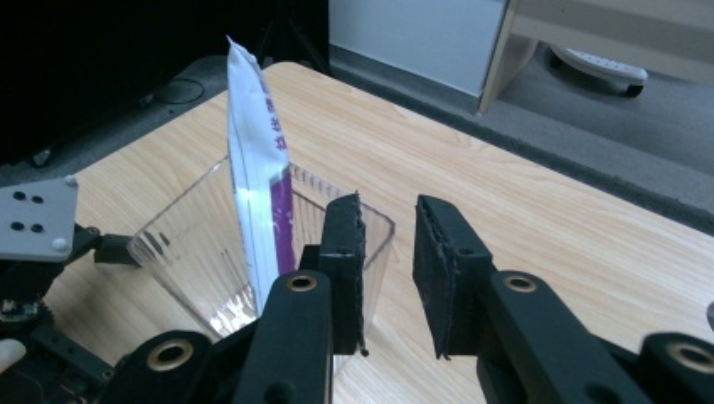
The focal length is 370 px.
- the surface at column 389, row 24 depth: 56.3 inches
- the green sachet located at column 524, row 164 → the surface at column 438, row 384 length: Not in view
- nearer the camera, the surface at column 696, row 187 or the white-and-purple sachet: The white-and-purple sachet
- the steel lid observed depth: Steel lid not found
